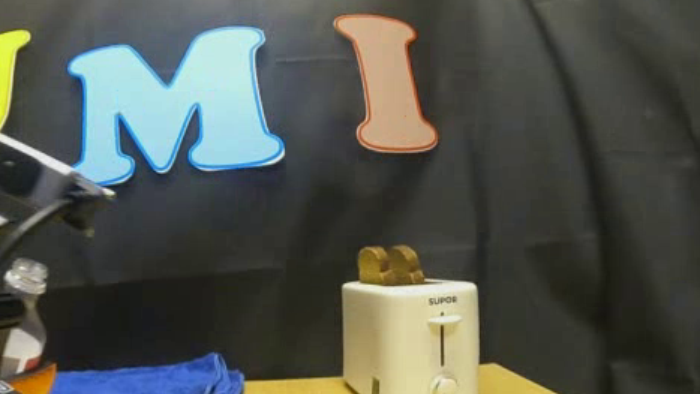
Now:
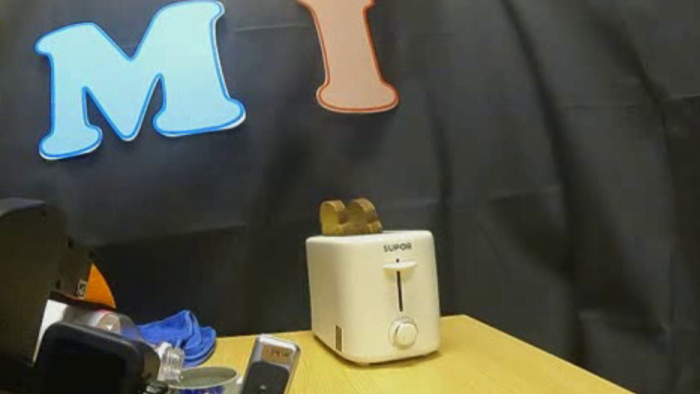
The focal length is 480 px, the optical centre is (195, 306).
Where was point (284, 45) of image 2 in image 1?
[324, 78]
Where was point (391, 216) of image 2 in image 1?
[431, 263]
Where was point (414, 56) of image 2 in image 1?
[454, 93]
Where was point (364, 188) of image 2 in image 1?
[403, 232]
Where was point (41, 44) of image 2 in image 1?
[73, 65]
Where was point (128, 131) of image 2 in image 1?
[162, 162]
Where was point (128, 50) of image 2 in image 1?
[164, 76]
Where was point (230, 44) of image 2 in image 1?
[269, 75]
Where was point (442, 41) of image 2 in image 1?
[484, 78]
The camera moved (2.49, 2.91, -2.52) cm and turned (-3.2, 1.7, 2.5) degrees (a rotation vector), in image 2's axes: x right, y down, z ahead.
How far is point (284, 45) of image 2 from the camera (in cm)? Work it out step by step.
Same point in image 1: (324, 78)
Lens distortion: too large to triangulate
Depth ≈ 70.0 cm
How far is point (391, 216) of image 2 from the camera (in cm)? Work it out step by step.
Same point in image 1: (431, 263)
Lens distortion: too large to triangulate
Depth ≈ 72.5 cm
